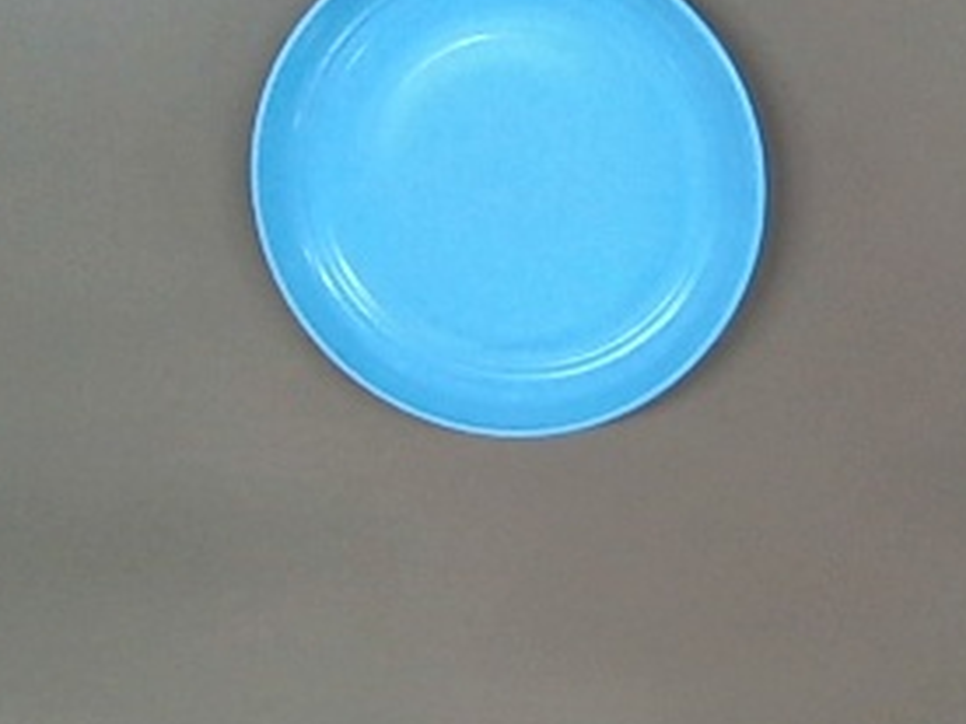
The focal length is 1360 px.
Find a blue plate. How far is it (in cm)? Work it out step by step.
Pixel: (505, 145)
Edges: (253, 181), (764, 181)
Span in pixels = 764 − 253 = 511 px
Physical span ≈ 20.1 cm
Depth = focal length × physical span / span in pixels = 1360 × 20.1 / 511 = 53.5 cm
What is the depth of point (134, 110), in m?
0.543
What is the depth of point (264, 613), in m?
0.609
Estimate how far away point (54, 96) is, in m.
0.542
